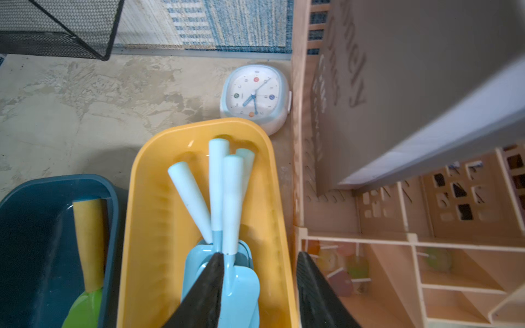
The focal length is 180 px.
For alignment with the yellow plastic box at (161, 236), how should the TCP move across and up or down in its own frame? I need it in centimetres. left 12.3 centimetres / down 9.1 centimetres
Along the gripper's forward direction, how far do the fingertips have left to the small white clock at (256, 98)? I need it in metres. 0.213 metres
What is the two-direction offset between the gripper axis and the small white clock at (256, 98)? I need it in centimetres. left 0.7 centimetres / up 4.6 centimetres
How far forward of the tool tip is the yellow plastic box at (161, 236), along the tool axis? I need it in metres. 0.103 metres
